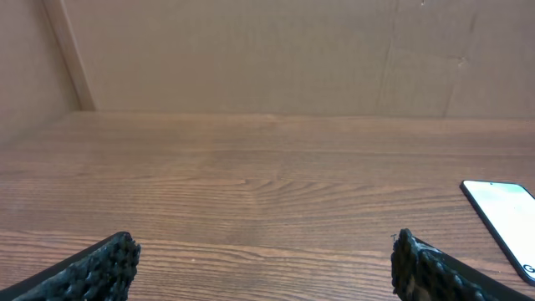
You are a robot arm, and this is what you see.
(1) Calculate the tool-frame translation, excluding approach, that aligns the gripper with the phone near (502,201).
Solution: Go 29.8 centimetres right and 13.5 centimetres down.
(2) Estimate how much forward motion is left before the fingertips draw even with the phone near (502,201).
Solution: Something like 20.9 centimetres.
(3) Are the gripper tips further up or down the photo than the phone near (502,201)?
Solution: The gripper tips are further down in the photo.
